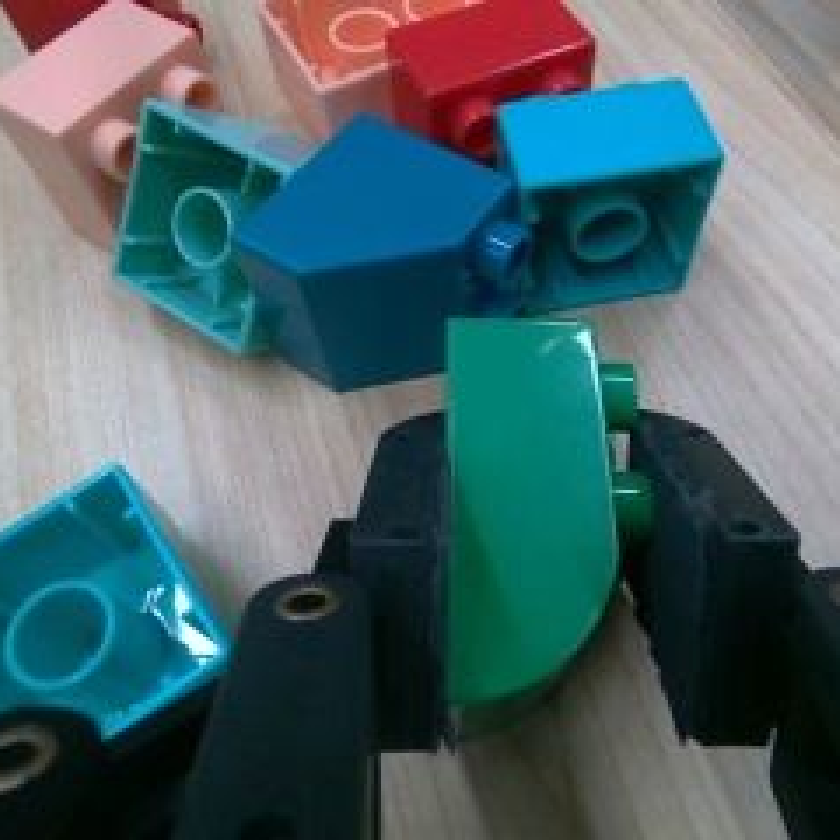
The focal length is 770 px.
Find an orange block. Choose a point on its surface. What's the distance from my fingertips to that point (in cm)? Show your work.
Where the fingertips would meet: pixel (538, 464), depth ≈ 11.2 cm
Orange block: pixel (64, 103), depth ≈ 12.3 cm
Ahead = object depth - fingertip depth = 12.3 - 11.2 = 1.1 cm
Right of the fingertips ≈ -7.6 cm
Down from the fingertips ≈ -5.8 cm
Straight-line distance = √(ahead² + right² + down²) = √(1.1² + (-7.6)² + (-5.8)²) = 9.6 cm
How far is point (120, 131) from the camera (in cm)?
12.5
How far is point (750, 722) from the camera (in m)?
0.07
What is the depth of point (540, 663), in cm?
7.0
